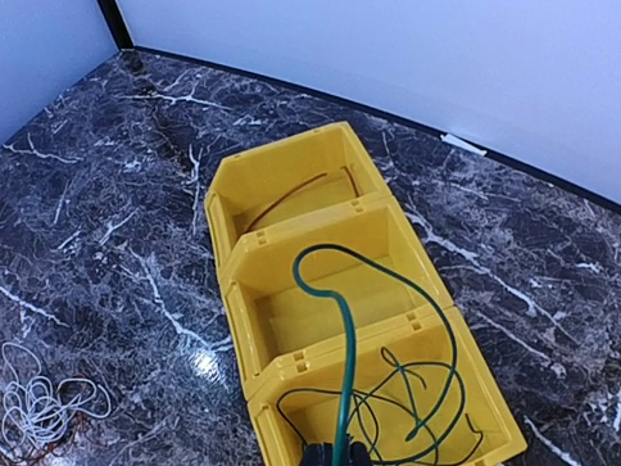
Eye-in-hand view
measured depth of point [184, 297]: 17.8 in
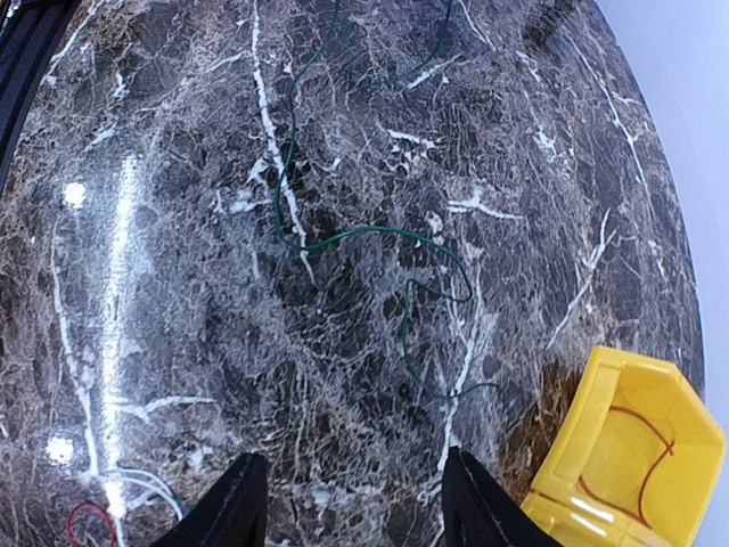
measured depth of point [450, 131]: 11.8 in
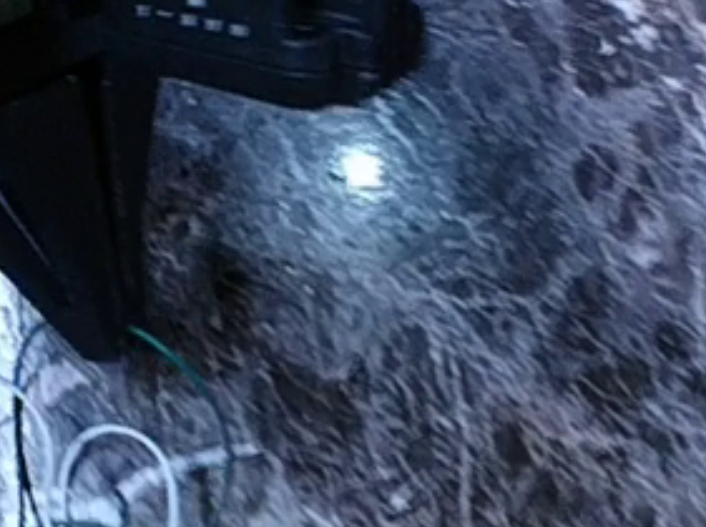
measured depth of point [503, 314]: 9.5 in
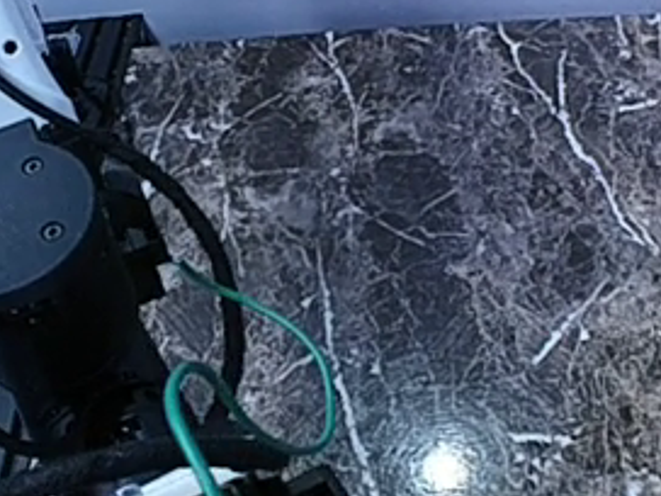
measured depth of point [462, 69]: 28.1 in
